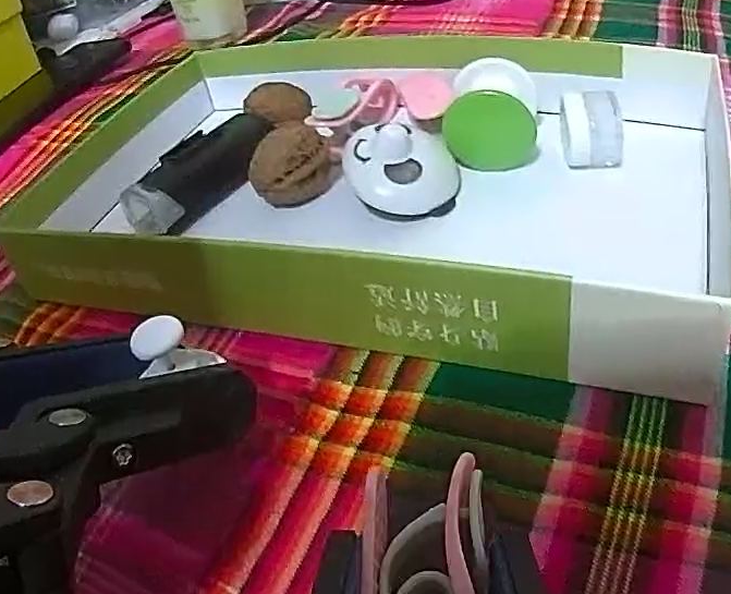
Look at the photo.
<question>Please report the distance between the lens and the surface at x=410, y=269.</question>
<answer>approx. 0.158 meters</answer>
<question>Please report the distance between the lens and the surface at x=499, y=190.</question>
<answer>approx. 0.233 meters</answer>
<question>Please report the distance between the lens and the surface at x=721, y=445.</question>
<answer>approx. 0.141 meters</answer>
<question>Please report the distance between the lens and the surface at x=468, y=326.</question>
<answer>approx. 0.164 meters</answer>
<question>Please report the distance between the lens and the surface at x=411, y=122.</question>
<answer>approx. 0.250 meters</answer>
